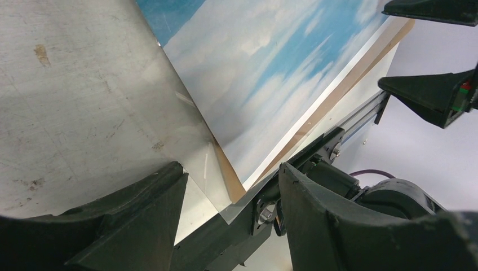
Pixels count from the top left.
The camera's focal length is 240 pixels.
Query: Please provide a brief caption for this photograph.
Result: Robot grippers handling a blue-and-white panel
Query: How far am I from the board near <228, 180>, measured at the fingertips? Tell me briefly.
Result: About 0.054 m straight-line.
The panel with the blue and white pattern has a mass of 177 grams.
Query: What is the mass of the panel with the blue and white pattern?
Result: 177 grams
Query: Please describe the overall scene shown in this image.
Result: Dark gripper fingers extend into view from the bottom and the right of the image. Between them lies a flat panel with a blue and white cloudy pattern and a tan edge, beside a worn, pale surface with brownish marks. Dark mechanical parts and a pale background are visible at the lower right.
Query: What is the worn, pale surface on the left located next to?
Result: The worn, pale surface is next to the flat panel with a blue and white cloudy pattern.
